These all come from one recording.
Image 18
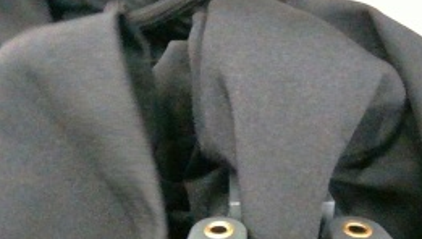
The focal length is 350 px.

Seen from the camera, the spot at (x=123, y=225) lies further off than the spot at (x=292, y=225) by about 0.021 m.
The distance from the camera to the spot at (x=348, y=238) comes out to 0.064 m.
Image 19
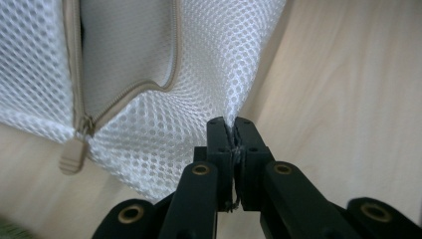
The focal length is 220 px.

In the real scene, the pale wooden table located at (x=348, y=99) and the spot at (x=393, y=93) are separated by 0.030 m, point to point.
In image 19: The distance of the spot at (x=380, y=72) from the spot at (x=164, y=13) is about 0.151 m.
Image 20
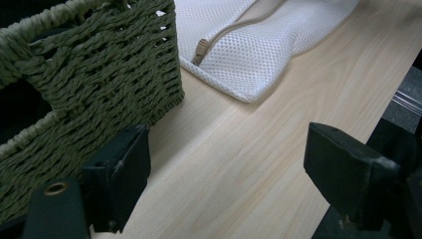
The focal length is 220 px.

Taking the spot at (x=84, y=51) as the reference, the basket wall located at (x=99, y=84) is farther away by 0.020 m.
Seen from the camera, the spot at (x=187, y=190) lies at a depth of 0.170 m.
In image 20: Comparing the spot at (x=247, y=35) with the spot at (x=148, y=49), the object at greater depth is the spot at (x=247, y=35).
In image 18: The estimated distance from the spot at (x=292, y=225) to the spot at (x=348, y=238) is 0.012 m.
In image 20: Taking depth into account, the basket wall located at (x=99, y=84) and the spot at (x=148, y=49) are 0.039 m apart.
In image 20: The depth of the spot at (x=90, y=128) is 0.140 m.
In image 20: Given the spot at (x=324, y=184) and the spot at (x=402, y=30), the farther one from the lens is the spot at (x=402, y=30).
